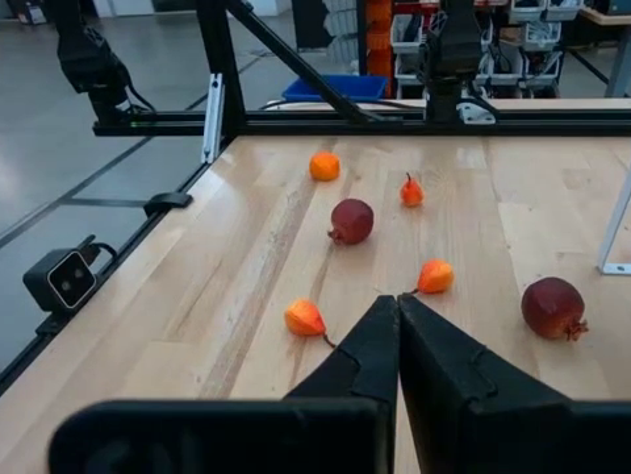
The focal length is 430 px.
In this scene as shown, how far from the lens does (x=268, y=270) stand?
0.46 m

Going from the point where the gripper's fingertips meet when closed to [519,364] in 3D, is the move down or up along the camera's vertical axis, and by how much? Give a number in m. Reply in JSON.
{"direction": "down", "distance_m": 0.081}

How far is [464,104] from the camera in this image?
70.8cm

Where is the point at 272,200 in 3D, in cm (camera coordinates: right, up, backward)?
(-5.5, 4.8, -57.3)

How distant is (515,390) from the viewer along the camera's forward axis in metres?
0.06

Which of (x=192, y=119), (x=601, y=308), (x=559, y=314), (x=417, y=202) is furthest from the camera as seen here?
(x=192, y=119)

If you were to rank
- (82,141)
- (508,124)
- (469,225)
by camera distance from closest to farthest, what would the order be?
(469,225) < (508,124) < (82,141)

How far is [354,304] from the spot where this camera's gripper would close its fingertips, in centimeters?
29.4

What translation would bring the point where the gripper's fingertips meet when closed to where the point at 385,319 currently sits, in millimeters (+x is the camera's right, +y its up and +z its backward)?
(-5, 2, 19)

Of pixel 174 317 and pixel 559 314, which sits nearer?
pixel 559 314

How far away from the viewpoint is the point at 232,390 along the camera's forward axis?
338mm

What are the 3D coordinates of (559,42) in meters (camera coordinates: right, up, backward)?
(1.187, 0.945, -1.974)

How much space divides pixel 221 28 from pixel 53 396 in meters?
0.56

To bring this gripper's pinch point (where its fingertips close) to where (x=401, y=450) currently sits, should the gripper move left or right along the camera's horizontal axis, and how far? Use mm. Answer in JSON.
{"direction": "right", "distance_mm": 38}

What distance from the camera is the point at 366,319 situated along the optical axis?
0.09 m

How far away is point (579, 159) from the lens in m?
0.58

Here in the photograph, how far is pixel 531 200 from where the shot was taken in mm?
511

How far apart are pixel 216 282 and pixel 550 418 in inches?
16.93

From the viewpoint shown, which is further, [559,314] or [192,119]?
[192,119]

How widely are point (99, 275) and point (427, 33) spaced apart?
0.55m

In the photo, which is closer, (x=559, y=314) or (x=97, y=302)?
(x=559, y=314)

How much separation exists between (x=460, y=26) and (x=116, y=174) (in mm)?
2617

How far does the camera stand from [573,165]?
1.876ft

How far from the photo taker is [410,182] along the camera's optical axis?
1.698 feet

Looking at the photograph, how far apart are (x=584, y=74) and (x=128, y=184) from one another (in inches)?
133.75

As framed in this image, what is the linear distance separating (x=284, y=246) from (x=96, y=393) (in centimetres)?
22.3

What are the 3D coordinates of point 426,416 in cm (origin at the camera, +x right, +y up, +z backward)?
(2.0, -3.3, -7.6)
